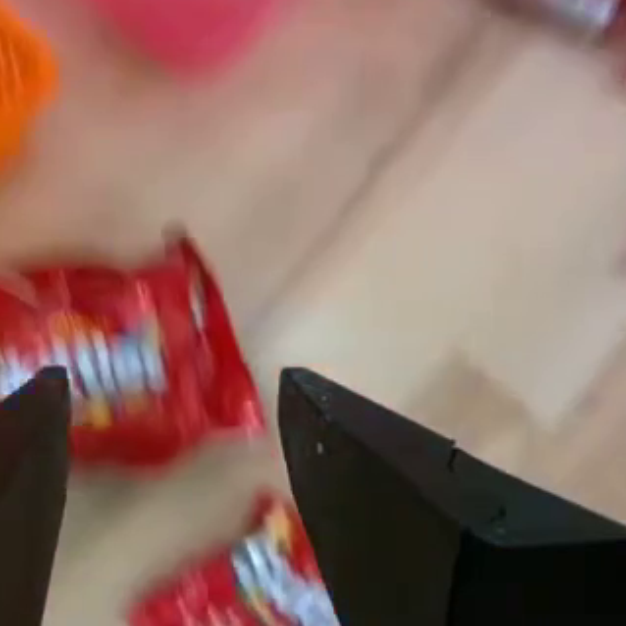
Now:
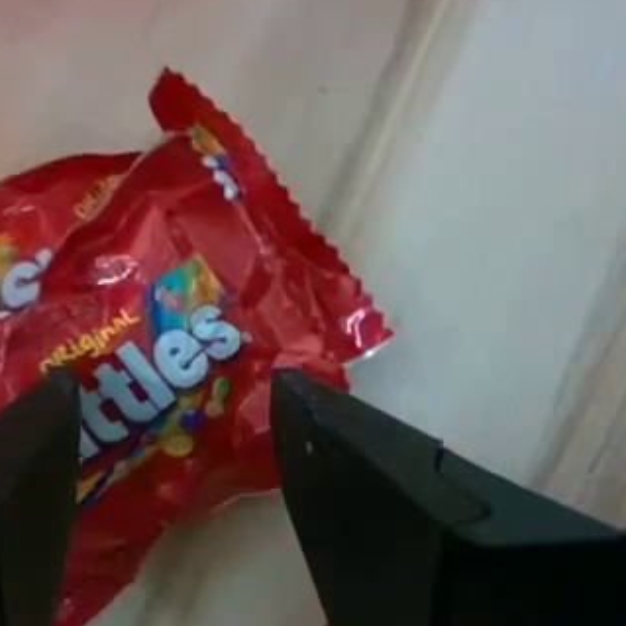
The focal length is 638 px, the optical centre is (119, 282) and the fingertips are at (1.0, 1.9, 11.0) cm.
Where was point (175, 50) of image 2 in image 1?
[193, 182]
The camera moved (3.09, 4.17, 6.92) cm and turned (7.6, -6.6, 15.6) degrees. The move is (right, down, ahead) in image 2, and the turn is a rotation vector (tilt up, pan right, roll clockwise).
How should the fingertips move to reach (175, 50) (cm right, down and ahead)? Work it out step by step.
Match in image 1: (193, 182)
Lens distortion: small
Without the rotation = (193, 182) rotated by (-7.6, 6.6, -15.6) degrees = (248, 239)
Disparity in y = 239 - 50 = 189 px
Pixels from centre = 239 - 282 = -43 px
Depth = (focal length · move down - pixels from centre · move ahead) / disparity = (638 · 4.17 - (-43) · 6.92) / 189 = (2660.46 - (-297.56)) / 189 = 2958.02 / 189 = 15.7 cm
Right of the camera = (x - centre x) · depth / focal length = (175 - 119) · 15.7 / 638 = 1.4 cm
Down from the camera = (y - centre y) · depth / focal length = (50 - 282) · 15.7 / 638 = -5.7 cm
From the fingertips = (right, down, depth) - fingertips = (1.4, -5.7, 15.7) - (1.0, 1.9, 11.0) = (0.4, -7.6, 4.7) cm
Would closing now pinch that exact spot? no
